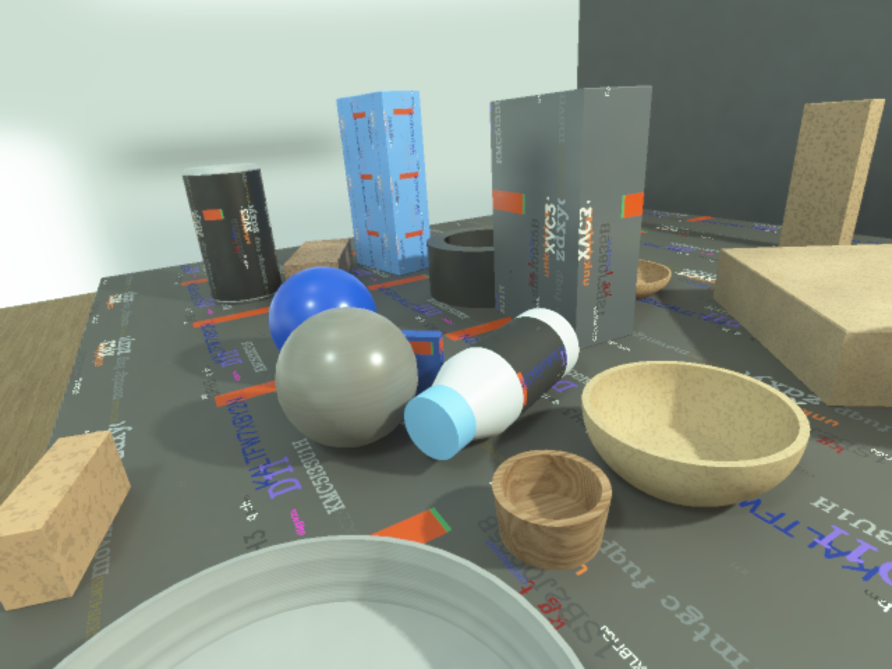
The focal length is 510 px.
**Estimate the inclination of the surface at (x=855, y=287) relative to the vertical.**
90°.

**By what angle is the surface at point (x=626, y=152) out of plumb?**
0°.

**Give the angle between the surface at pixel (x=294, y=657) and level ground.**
0°.

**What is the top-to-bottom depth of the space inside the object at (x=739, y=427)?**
3 centimetres.

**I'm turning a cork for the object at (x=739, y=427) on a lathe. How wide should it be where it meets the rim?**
8 centimetres.

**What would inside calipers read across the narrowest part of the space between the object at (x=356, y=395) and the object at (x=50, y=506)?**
7 centimetres.

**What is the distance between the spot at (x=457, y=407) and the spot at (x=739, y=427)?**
13 centimetres.

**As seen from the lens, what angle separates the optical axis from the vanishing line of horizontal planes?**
22°.

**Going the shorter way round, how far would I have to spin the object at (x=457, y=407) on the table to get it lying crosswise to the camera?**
53°.

